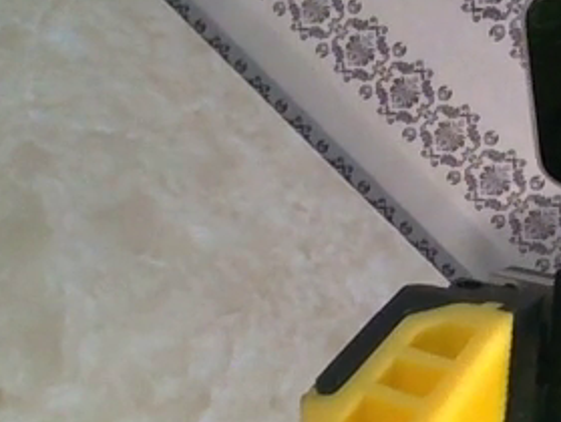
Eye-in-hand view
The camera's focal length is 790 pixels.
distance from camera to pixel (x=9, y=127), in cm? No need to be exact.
About 57 centimeters from the camera.

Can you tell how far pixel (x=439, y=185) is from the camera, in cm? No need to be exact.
Somewhere near 76 centimeters.

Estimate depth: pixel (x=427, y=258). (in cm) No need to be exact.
Depth: 77 centimeters.

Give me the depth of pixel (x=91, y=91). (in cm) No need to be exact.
It's about 63 centimeters away.

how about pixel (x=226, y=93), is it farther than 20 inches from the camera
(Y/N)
Y.

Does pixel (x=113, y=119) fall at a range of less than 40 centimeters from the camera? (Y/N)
N.

